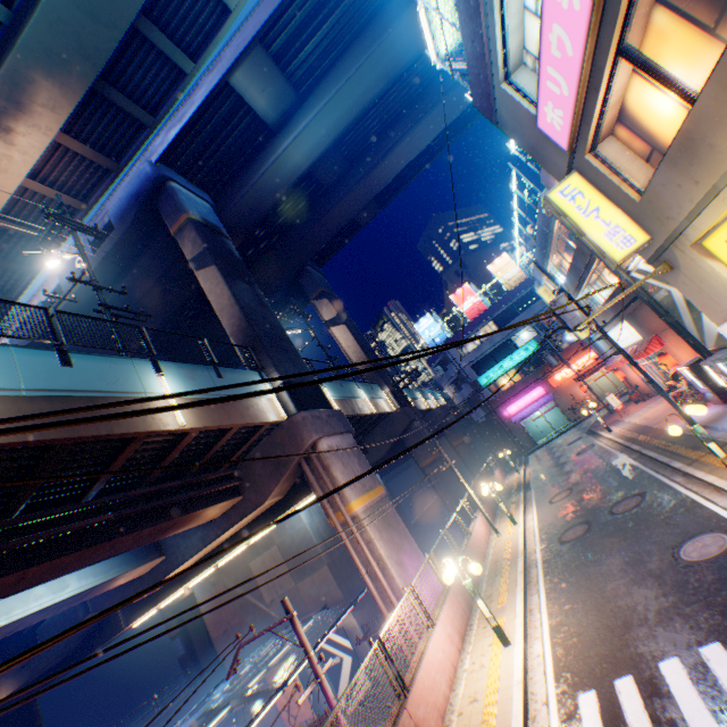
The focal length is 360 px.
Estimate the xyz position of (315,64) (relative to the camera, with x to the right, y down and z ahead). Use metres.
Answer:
(-2.72, -16.85, 20.47)

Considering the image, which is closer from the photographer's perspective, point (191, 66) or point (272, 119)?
point (191, 66)

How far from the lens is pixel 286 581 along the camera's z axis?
2588 cm

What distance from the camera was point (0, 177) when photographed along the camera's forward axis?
1476cm

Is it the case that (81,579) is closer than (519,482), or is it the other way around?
(81,579)

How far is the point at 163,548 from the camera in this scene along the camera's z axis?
17.0 m

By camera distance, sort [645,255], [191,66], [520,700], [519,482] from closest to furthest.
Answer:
[520,700] → [645,255] → [191,66] → [519,482]

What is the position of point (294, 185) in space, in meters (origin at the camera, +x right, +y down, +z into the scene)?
(-4.63, -11.99, 24.52)

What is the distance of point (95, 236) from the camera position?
1393cm

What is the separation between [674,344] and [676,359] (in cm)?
147

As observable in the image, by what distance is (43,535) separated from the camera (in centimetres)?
911

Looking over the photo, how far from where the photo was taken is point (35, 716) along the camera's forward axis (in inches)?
982

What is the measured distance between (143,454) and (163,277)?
1702 centimetres

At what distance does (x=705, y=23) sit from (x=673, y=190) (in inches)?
98.2

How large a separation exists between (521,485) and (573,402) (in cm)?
1871

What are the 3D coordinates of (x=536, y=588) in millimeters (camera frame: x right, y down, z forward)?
(5425, 7061, 11383)

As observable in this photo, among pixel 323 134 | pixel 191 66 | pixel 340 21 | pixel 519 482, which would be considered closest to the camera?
pixel 191 66

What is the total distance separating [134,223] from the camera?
20250 millimetres

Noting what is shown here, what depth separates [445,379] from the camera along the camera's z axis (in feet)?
153

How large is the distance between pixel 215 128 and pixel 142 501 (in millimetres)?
19840

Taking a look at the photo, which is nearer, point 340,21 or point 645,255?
point 645,255

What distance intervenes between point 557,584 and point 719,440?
7.79 m

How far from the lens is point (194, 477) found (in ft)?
45.0
